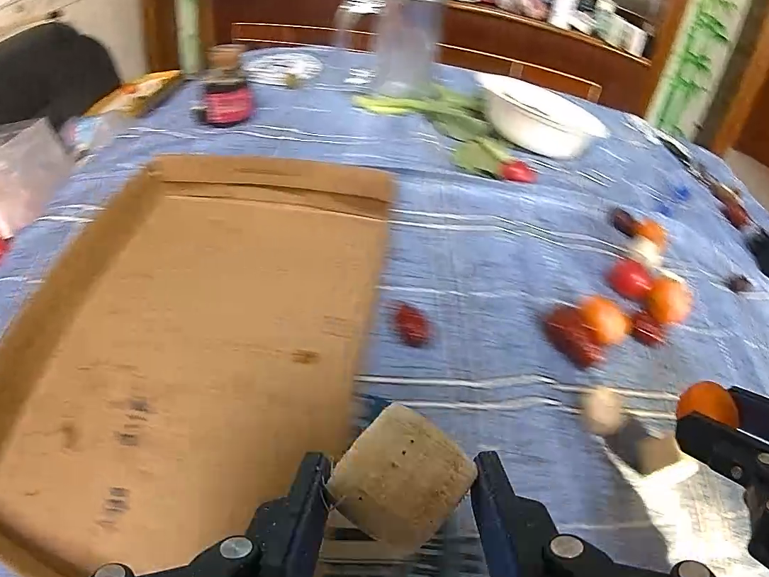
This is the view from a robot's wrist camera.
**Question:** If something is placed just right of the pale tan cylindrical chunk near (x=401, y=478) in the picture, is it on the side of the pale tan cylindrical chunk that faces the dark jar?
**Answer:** no

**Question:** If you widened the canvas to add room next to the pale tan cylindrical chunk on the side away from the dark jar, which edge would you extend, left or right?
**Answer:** right

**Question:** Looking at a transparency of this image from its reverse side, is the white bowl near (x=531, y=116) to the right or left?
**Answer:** left

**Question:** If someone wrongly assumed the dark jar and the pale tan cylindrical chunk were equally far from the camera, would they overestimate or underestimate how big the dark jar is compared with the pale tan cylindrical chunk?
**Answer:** underestimate

